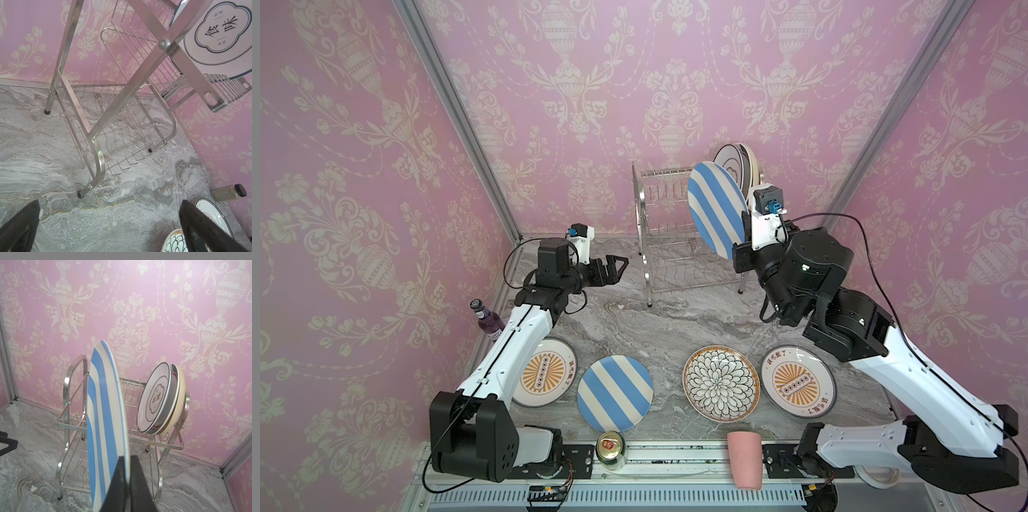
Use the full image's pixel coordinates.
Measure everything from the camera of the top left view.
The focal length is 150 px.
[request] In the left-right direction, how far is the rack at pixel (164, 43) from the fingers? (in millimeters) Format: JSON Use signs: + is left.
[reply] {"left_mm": -52}
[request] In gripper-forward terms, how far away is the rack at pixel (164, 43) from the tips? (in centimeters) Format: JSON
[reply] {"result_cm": 8.8}
